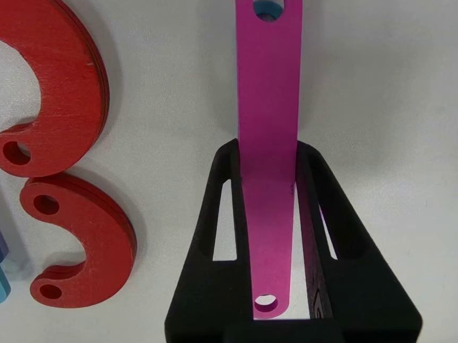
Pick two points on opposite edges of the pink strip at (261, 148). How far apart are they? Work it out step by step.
True size ≈ 1.8 cm
Endpoints: (239, 148), (295, 148)
Size in the image = 295 - 239 = 56 px
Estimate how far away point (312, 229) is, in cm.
8.8
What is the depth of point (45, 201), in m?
0.137
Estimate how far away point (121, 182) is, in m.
0.138
